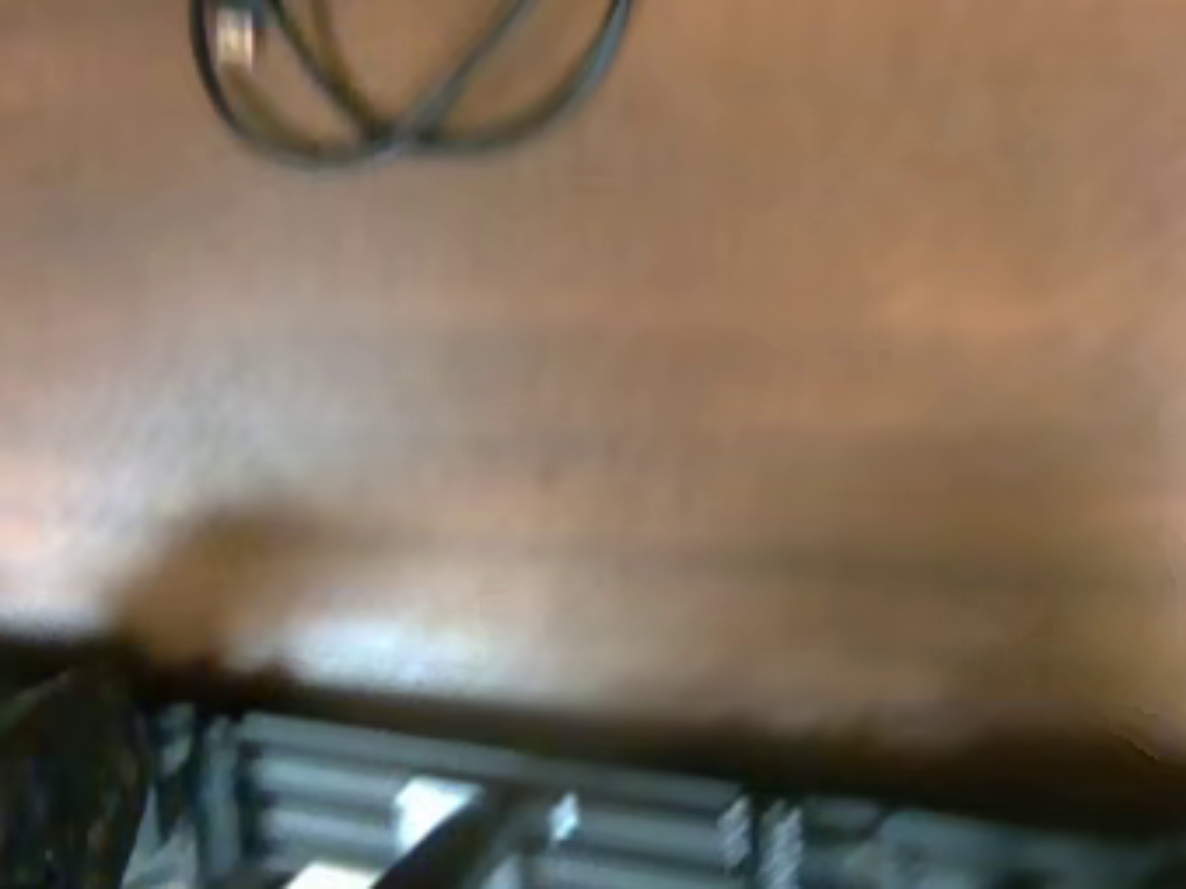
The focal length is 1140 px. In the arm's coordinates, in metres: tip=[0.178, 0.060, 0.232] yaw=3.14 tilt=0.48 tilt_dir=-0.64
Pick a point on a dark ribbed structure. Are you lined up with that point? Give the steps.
Dark ribbed structure: at (498, 813)
Going straight down, the gripper lands at: (1043, 319)
Offset right in the image ≈ -0.171 m
Offset up in the image ≈ -0.181 m
Image right, in the arm's axes = (cos(yaw), sin(yaw)) = (cos(3.14), sin(3.14)) = (-1.000, 0.002)
Image up, in the arm's axes = (-sin(yaw), cos(yaw)) = (-0.002, -1.000)
Move = offset right × image right + offset up × image up = -0.171 × (-1.000, 0.002) + (-0.181) × (-0.002, -1.000) = (0.171, 0.181) m
Target = tip + move = (0.178, 0.060) + (0.171, 0.181) = (0.349, 0.241) m
Length of the move = √(0.171² + 0.181²) = 0.249 m
Lined up (within 0.02 m)? 0.249 ≥ 0.02, so no
